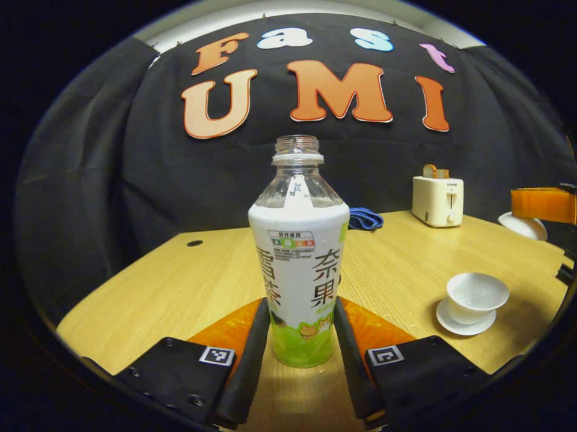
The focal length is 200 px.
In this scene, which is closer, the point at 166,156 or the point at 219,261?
the point at 219,261

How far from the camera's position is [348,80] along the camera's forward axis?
1.515 feet

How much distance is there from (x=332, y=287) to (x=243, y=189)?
543mm

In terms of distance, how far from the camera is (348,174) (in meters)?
0.588

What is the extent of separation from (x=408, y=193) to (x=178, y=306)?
2.568ft

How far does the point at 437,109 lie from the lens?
45.8cm

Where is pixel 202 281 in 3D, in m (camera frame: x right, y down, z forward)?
(-0.170, 0.143, 0.331)

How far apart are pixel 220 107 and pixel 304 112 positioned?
11.27 inches

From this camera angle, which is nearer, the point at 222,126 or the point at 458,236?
the point at 458,236

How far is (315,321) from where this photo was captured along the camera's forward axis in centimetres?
10.8

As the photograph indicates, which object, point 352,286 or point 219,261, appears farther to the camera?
point 219,261

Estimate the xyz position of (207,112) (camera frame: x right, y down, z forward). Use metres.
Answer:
(-0.283, -0.404, 0.530)

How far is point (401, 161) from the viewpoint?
0.586 metres

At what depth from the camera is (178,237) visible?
63.6 centimetres

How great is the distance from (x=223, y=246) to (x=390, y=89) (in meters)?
0.830

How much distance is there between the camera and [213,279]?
1.111 feet

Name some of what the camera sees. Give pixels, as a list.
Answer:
- water bottle (300, 252)
- worktop (396, 264)
- teacup (476, 297)

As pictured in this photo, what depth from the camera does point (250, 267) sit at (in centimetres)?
37.8
